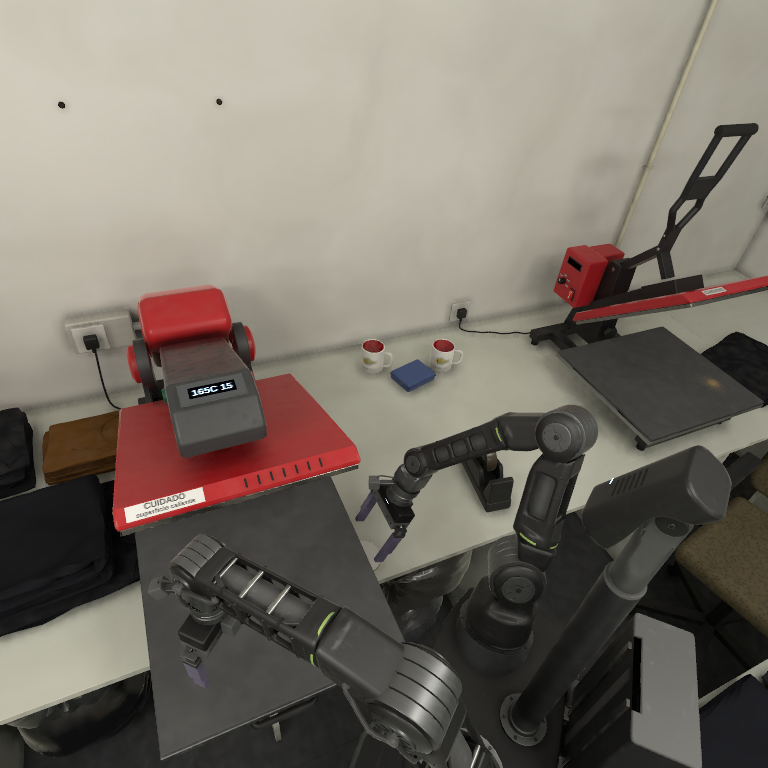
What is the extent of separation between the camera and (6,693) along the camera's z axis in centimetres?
108.1

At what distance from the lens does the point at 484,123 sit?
5.476ft

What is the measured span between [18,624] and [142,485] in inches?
20.09

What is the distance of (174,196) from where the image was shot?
4.708 ft

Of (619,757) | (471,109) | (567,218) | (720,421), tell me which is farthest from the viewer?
(567,218)

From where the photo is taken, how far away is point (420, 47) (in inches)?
57.01

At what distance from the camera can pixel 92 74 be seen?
3.937 ft

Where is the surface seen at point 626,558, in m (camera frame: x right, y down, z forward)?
(0.290, 0.209, 0.642)

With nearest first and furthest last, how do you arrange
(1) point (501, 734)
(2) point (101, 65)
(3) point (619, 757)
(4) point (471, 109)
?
1. (3) point (619, 757)
2. (1) point (501, 734)
3. (2) point (101, 65)
4. (4) point (471, 109)

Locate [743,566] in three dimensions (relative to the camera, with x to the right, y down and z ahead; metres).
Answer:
(1.197, 0.608, 1.790)

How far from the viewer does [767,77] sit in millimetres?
2025

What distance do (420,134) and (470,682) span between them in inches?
56.89

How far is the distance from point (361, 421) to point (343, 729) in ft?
3.49

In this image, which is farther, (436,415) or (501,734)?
(436,415)

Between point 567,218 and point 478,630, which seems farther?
point 567,218

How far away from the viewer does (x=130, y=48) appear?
1198 millimetres

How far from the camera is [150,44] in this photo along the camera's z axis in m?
1.21

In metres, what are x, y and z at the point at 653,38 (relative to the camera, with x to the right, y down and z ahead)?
(0.863, -1.106, 1.721)

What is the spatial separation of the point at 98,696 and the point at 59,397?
0.87 meters

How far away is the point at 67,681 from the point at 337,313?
1.27 meters

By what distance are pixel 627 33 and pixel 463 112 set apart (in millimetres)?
588

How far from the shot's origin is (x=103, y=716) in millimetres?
1599

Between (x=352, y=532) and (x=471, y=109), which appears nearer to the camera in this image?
(x=352, y=532)
